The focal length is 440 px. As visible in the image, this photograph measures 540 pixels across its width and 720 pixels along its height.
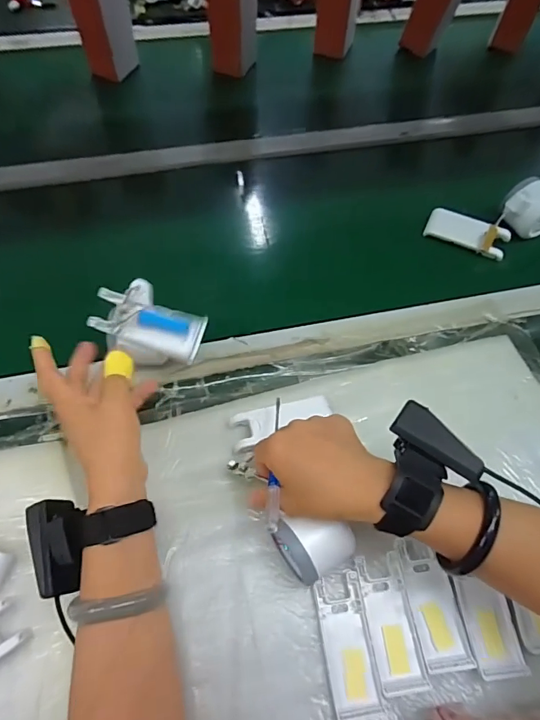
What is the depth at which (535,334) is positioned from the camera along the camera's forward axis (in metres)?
0.527

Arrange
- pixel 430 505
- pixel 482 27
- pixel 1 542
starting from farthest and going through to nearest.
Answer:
pixel 482 27
pixel 1 542
pixel 430 505

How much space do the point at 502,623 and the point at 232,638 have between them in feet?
0.746

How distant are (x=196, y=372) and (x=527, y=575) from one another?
13.54 inches

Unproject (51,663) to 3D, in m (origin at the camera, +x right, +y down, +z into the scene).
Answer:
(-0.172, 0.241, 0.324)

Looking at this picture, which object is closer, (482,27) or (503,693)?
(503,693)

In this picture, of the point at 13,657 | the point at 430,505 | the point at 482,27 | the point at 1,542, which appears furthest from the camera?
the point at 482,27

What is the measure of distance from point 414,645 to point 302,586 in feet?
0.333

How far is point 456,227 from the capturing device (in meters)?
0.604

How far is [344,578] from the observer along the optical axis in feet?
1.207

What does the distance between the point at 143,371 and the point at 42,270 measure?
35.72 inches

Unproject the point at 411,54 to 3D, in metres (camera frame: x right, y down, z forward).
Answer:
(0.262, -0.552, 0.887)

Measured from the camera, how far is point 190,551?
38.5 centimetres

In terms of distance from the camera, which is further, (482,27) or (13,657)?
(482,27)

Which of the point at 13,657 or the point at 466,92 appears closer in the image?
the point at 13,657

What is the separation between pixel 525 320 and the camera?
0.536 meters

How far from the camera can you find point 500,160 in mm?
1082

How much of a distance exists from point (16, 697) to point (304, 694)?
0.724ft

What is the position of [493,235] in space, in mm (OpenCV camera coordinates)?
(280, -150, 576)

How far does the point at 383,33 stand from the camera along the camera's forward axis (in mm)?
924

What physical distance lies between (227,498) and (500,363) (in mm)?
334

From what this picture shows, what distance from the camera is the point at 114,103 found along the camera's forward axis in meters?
0.808

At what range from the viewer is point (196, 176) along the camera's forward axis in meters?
1.024
